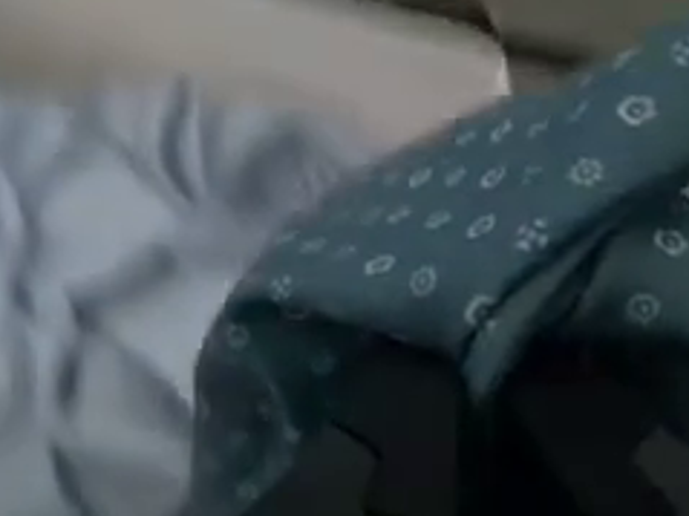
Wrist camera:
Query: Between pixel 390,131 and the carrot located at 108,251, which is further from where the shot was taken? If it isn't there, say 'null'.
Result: null
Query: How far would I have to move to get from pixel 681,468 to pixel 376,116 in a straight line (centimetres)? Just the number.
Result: 38.2
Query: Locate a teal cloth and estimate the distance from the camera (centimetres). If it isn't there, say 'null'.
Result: 552,246, 9.4 centimetres
